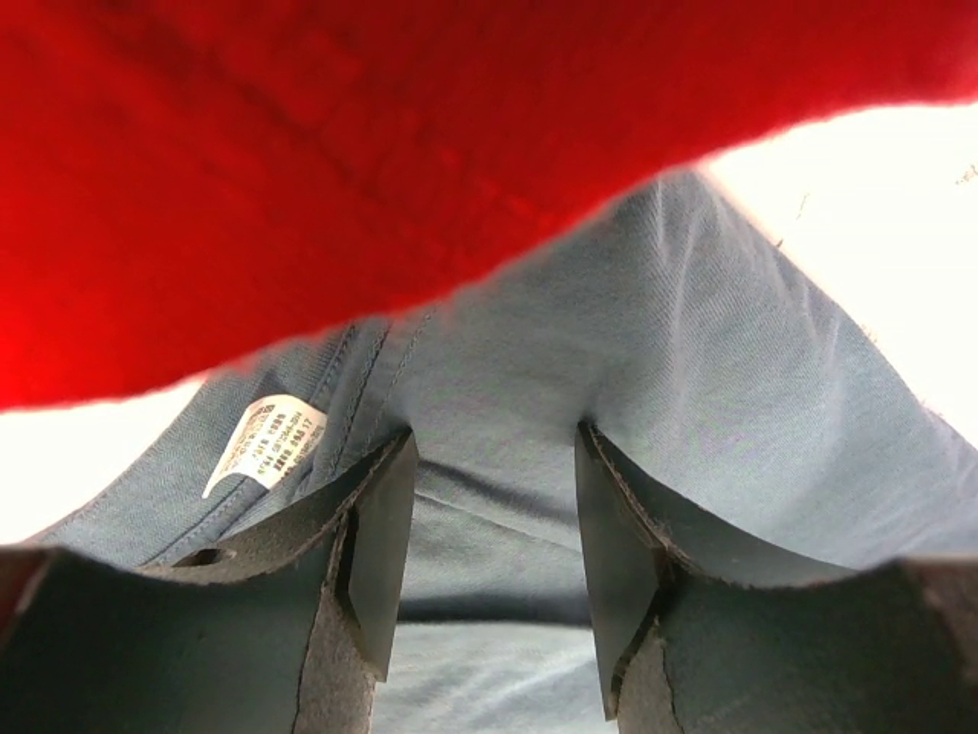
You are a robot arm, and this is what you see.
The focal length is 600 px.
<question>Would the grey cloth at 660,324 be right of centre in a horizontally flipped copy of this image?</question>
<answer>no</answer>
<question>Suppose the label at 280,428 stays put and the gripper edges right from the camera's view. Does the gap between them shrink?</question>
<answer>no</answer>
